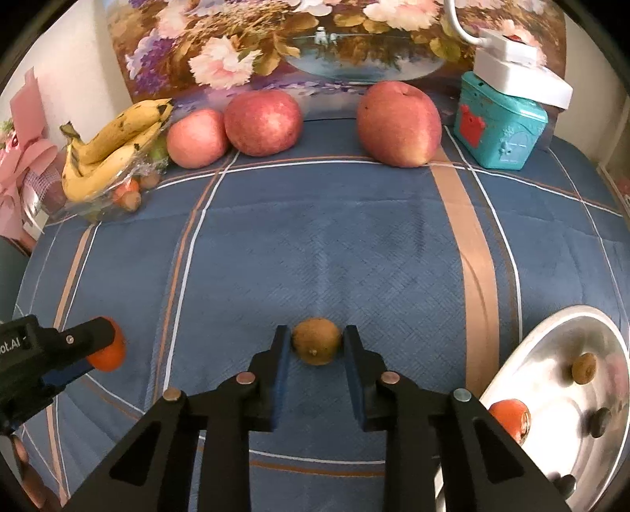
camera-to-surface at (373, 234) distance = 6.0 in
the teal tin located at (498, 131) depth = 5.4 in
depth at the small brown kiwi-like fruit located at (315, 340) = 4.4 in
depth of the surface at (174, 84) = 7.4 in
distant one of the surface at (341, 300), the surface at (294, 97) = the surface at (294, 97)
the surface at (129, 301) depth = 6.3 in
